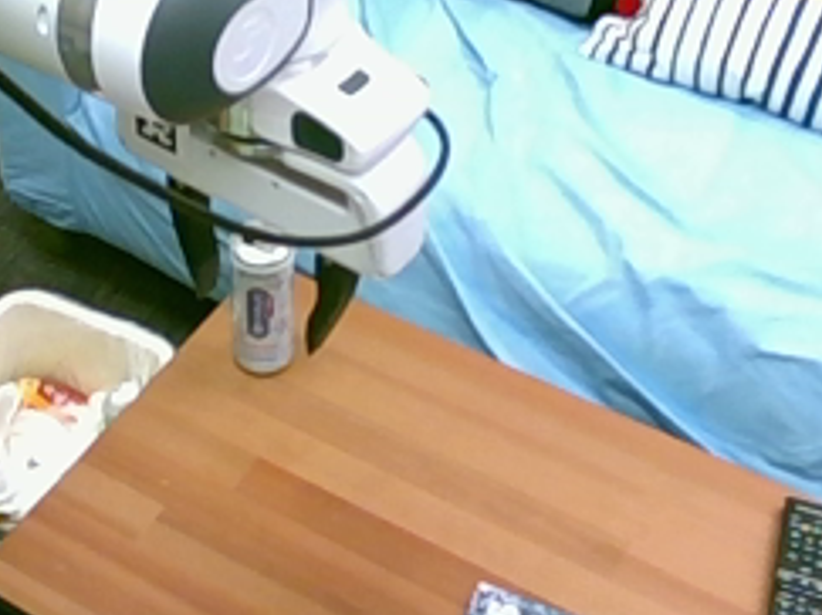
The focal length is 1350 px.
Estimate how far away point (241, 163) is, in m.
0.755
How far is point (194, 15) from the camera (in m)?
0.560
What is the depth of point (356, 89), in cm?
68.3
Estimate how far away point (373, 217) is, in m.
0.704
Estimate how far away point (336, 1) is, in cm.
67.1
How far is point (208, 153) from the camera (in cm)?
76.9
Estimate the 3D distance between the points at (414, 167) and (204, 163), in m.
0.133
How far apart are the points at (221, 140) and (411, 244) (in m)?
0.123
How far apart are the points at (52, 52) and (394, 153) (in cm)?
19.3
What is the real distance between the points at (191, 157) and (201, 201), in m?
0.039
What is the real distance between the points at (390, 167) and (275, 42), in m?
0.120
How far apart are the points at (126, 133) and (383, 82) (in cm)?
18.3
